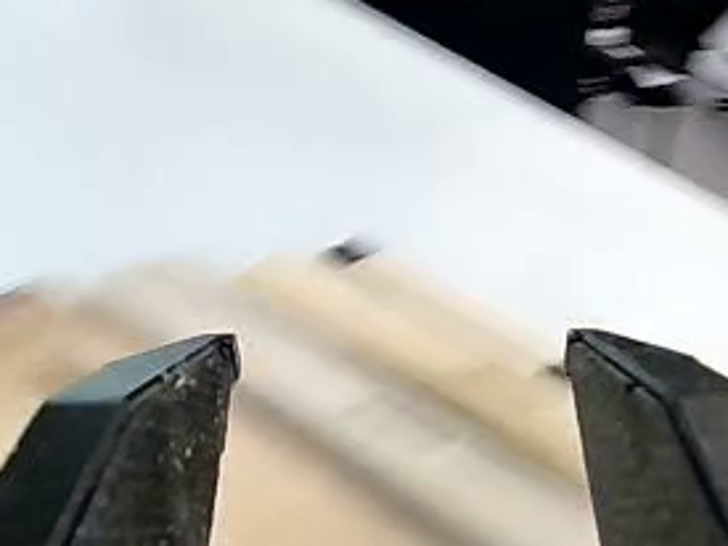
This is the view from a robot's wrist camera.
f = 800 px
viewer distance to the surface at 459,451: 26.4 cm
3D dist the surface at 271,436 to the surface at 1,308: 8.6 cm
camera-to-surface at 1,308 distance: 23.3 cm
spatial distance the surface at 387,486 to the surface at 499,443: 6.4 cm
the surface at 509,414 vs the surface at 27,356 farther: The surface at 509,414
closer to camera (the surface at 387,486 vs the surface at 499,443): The surface at 387,486
the surface at 271,436 z-depth: 23.3 cm
